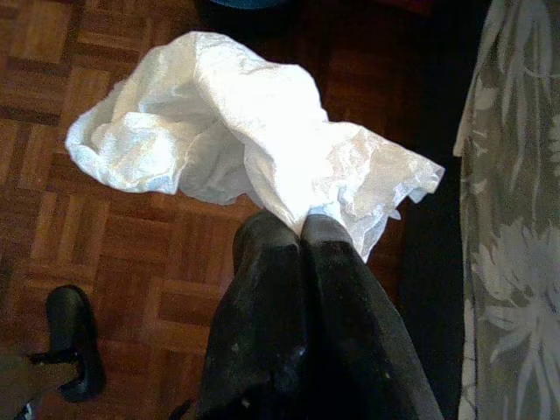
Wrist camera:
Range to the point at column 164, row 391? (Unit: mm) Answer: 645
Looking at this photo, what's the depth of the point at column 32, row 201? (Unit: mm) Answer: 662
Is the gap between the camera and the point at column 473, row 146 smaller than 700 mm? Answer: Yes.
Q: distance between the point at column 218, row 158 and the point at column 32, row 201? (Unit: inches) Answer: 27.7
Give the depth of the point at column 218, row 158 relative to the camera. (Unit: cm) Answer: 11.5
